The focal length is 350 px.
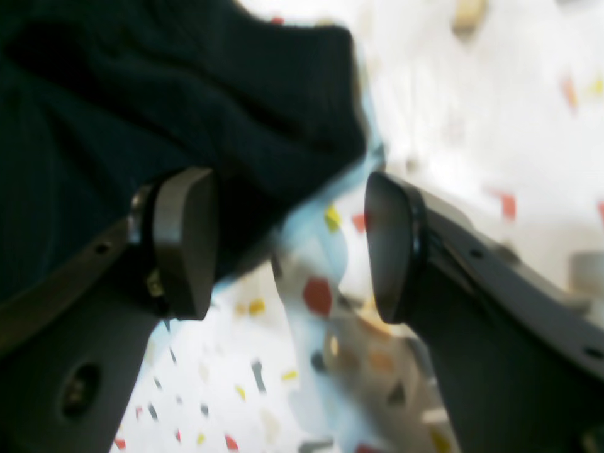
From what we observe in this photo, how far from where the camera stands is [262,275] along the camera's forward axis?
0.137 m

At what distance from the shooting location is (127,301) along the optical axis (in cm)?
7.8

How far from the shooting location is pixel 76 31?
0.161 metres

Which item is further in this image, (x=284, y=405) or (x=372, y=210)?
(x=284, y=405)

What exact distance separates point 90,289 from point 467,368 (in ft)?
0.255

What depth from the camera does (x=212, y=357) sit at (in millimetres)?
160

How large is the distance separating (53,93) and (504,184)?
213 mm

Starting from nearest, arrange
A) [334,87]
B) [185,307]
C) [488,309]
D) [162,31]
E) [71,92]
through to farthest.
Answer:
[488,309] < [185,307] < [334,87] < [162,31] < [71,92]

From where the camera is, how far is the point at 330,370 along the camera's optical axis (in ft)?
0.409

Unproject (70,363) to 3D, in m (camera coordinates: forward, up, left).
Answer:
(0.061, -0.025, 0.042)

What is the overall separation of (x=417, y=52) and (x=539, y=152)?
0.135ft

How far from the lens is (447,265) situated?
76 millimetres

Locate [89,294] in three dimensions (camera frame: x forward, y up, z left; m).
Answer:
(0.065, -0.013, 0.041)

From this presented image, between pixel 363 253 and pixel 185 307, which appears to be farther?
pixel 363 253

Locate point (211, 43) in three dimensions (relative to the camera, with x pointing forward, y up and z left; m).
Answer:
(0.122, 0.066, 0.033)

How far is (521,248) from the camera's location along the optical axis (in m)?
0.089

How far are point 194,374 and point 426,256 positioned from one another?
0.137m

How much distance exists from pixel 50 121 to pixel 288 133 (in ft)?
0.486

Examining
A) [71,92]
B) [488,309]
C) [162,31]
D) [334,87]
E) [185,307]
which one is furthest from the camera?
[71,92]

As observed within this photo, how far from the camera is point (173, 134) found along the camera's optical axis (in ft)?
0.453

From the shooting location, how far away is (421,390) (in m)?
0.107

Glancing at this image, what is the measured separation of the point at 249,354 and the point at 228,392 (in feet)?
0.086

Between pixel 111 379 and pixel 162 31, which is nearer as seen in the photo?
pixel 111 379
